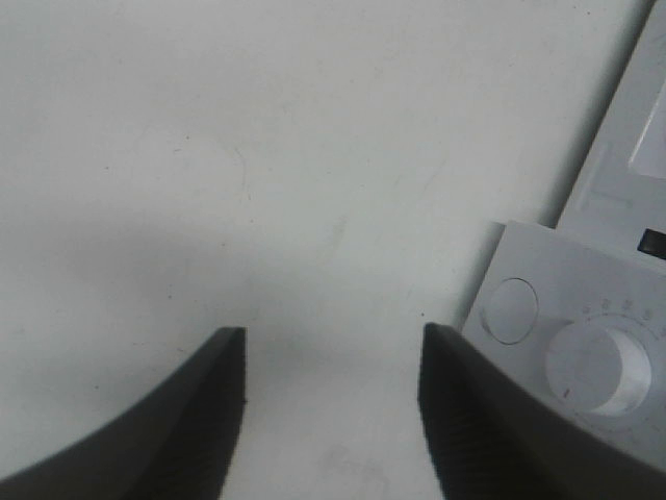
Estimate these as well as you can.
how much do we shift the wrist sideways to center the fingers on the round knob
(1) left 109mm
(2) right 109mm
(2)
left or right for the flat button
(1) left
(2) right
(2)
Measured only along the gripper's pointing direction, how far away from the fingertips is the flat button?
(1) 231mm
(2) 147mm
(2)
